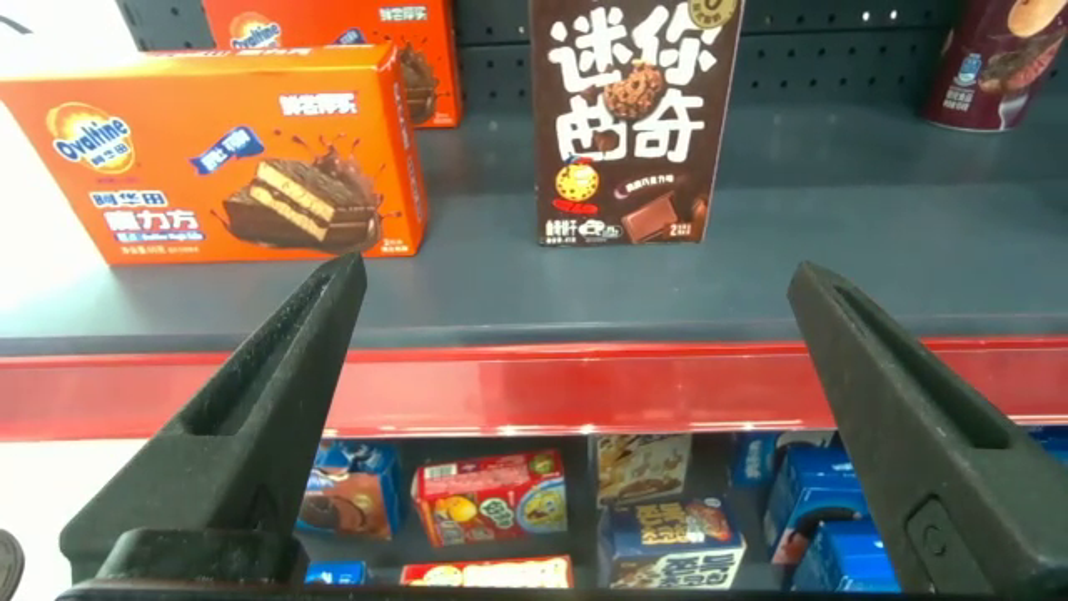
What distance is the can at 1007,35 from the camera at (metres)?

Around 0.369m.

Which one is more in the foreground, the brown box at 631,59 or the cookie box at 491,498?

The brown box.

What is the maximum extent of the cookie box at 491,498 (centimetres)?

Around 15.8cm.

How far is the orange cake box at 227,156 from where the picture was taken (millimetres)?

Around 270mm.

